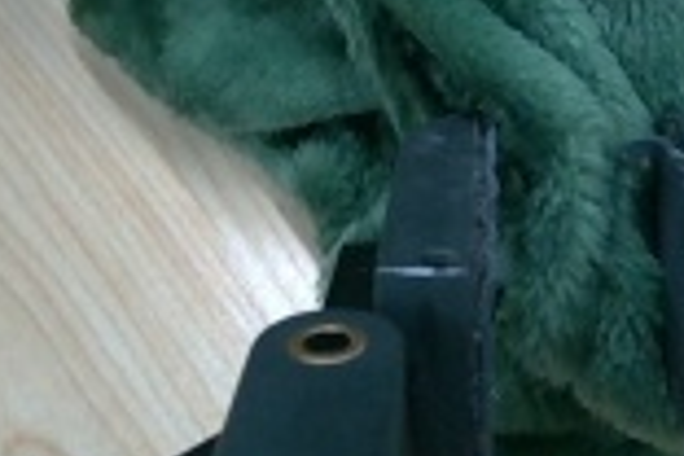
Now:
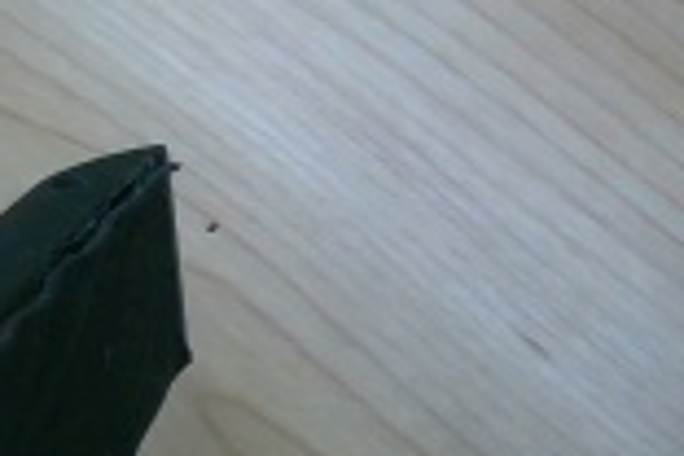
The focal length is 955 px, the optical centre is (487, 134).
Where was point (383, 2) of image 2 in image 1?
out of view
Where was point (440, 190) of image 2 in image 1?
out of view
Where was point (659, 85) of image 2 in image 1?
out of view
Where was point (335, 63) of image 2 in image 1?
out of view
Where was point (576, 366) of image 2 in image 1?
out of view
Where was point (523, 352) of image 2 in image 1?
out of view
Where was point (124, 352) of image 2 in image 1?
on the gripper
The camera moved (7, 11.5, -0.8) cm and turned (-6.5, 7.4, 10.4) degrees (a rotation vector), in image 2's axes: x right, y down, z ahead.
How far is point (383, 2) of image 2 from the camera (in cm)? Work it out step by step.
In image 1: out of view, so can't triangulate
Depth ≈ 14.5 cm
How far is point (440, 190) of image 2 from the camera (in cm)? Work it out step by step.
In image 1: out of view, so can't triangulate
Depth ≈ 13.4 cm
